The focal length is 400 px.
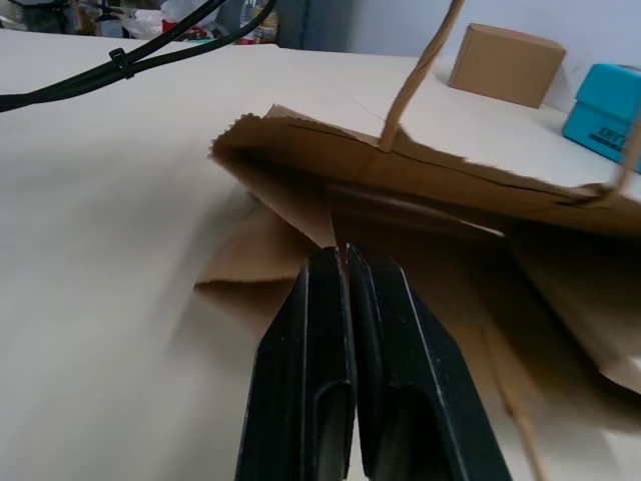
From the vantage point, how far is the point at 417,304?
7.0 cm

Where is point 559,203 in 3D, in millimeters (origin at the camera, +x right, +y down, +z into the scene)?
(91, -12, 145)

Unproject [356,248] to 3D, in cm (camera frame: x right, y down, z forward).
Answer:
(0.9, 0.2, 8.9)

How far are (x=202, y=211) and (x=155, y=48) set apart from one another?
90 millimetres

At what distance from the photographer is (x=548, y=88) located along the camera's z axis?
68.0cm

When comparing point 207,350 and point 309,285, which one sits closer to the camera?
point 309,285

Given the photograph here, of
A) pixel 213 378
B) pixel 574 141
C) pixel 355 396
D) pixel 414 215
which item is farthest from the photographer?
pixel 574 141

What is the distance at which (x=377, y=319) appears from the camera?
0.07 m

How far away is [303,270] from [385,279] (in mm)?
15

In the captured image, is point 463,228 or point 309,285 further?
point 463,228

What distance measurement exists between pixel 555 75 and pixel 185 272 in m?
0.73

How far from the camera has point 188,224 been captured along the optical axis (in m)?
0.22

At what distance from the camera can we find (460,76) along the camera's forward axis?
0.68m

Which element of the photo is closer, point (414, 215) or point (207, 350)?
point (207, 350)

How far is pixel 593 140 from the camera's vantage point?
0.54 m

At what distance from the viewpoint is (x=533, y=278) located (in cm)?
19.3

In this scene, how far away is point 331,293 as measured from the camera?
0.07m

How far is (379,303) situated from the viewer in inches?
2.65

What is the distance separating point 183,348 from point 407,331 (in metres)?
0.12

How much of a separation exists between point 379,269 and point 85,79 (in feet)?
0.63

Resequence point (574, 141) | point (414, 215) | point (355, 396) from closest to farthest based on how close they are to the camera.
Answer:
point (355, 396), point (414, 215), point (574, 141)

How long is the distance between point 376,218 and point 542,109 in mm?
618

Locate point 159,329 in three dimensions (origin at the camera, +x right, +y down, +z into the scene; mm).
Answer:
(-63, 38, 162)
